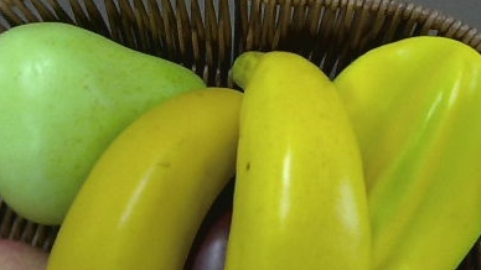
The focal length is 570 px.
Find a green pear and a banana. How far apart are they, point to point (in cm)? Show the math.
Green pear: pixel (50, 89), depth ~ 19.6 cm
Banana: pixel (146, 195), depth ~ 17.2 cm
Difference in the image plane ~ 4.9 cm
Depth difference = 19.6 - 17.2 = 2.4 cm
Total distance = sqrt(difference in the image plane**2 + depth difference**2) = sqrt(4.9**2 + 2.4**2) = 5.5 cm
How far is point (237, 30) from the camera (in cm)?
24.0
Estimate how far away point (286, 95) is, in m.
0.171
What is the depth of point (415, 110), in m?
0.191
